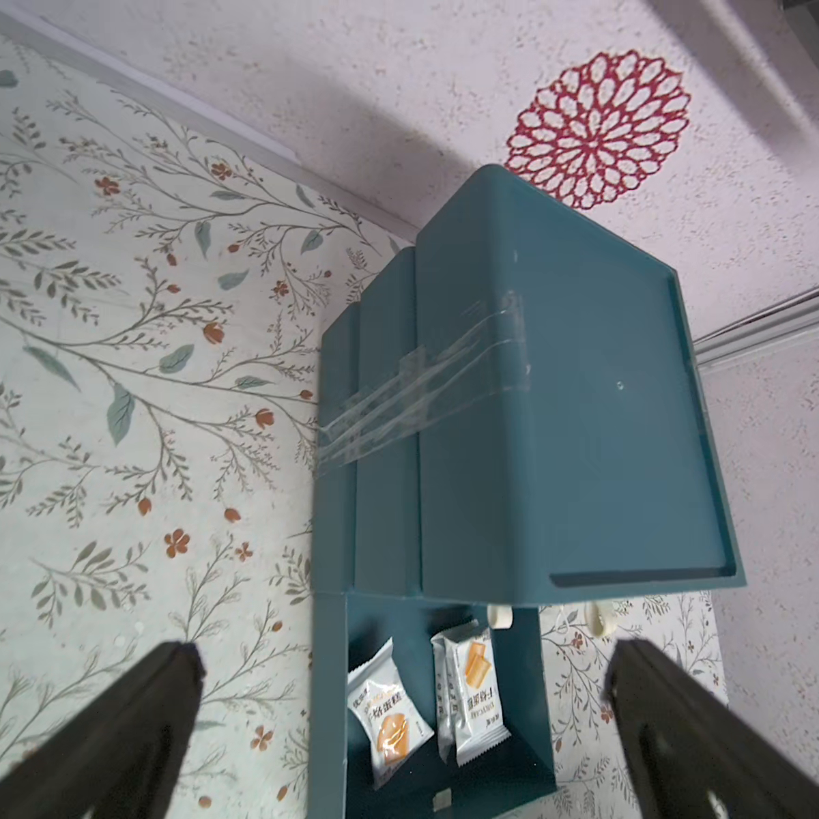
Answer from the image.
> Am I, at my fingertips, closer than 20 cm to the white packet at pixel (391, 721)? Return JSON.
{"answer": false}
